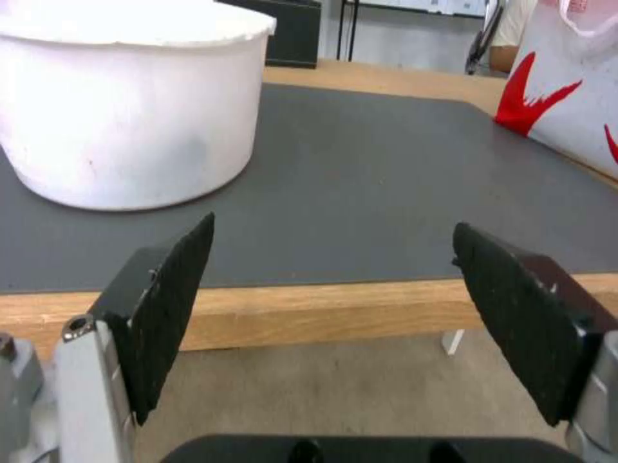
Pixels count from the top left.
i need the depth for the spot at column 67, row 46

The camera is 15.9 cm from the spot at column 67, row 46.

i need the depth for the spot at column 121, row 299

The camera is 8.1 cm from the spot at column 121, row 299.

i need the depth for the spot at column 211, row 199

The camera is 24.8 cm from the spot at column 211, row 199.

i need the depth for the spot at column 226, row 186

The camera is 26.5 cm from the spot at column 226, row 186.

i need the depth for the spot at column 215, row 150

The camera is 23.4 cm from the spot at column 215, row 150.

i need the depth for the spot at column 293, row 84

The camera is 54.1 cm from the spot at column 293, row 84.

